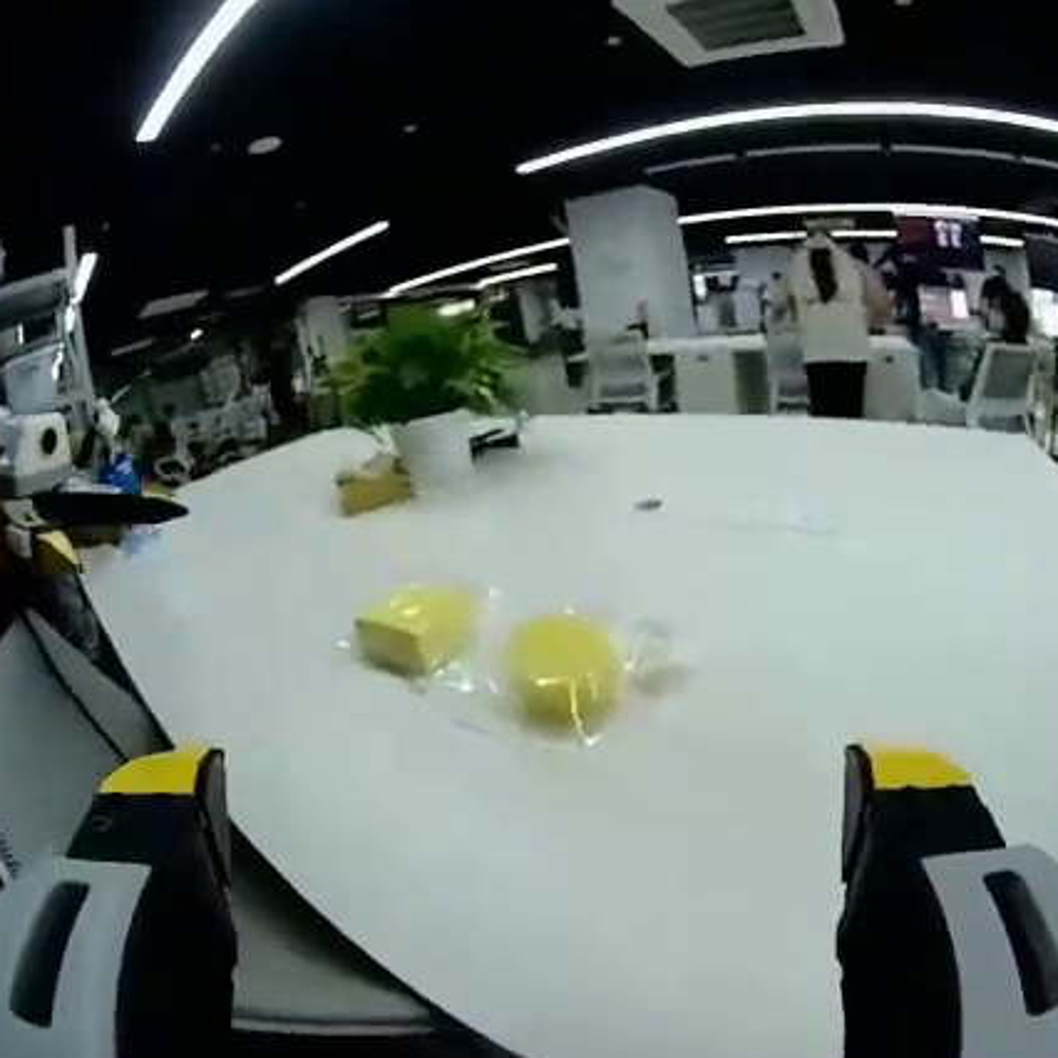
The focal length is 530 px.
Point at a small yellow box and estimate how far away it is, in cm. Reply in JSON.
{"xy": [411, 634], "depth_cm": 41.0}
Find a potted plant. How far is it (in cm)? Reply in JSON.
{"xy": [411, 378], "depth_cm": 85.5}
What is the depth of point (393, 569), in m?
0.629
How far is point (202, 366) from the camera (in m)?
4.720
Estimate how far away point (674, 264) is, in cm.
506.9
